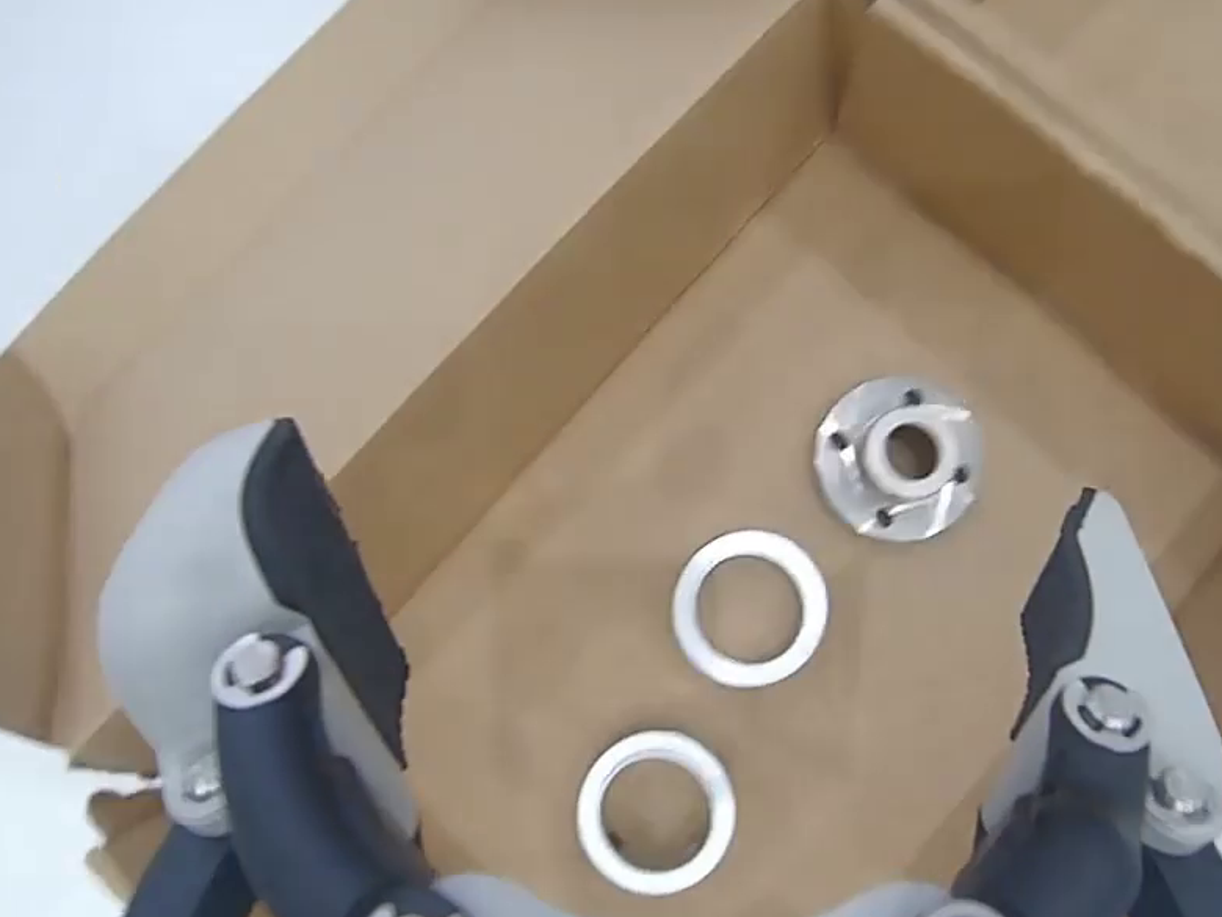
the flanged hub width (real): 2.2 inches.
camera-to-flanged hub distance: 9.7 inches.
